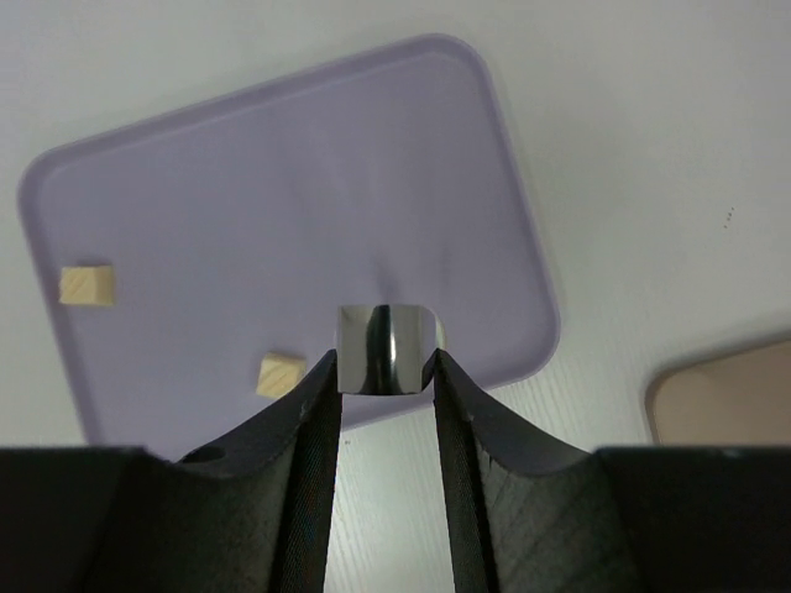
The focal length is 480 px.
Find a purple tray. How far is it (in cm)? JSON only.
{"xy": [355, 179], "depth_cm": 30.9}
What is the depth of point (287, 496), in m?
0.070
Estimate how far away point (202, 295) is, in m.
0.311
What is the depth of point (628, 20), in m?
0.306
